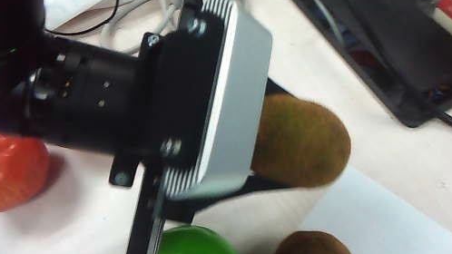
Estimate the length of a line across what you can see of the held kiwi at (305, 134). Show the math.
Physical span ≈ 4.8 cm
Opposite edges: (295, 186), (312, 101)
Span in pixels = √((312 − 295)² + (186 − 101)²) = 87 px
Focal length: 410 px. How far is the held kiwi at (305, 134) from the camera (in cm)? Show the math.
Distance = focal length × physical span ÷ span in pixels = 410 × 4.8 ÷ 87 = 22.6 cm
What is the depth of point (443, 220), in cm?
30.2
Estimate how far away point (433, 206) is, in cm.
30.8
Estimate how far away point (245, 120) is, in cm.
14.1
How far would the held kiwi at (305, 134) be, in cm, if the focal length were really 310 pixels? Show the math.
Distance = focal length × physical span ÷ span in pixels = 310 × 4.8 ÷ 87 = 17.1 cm
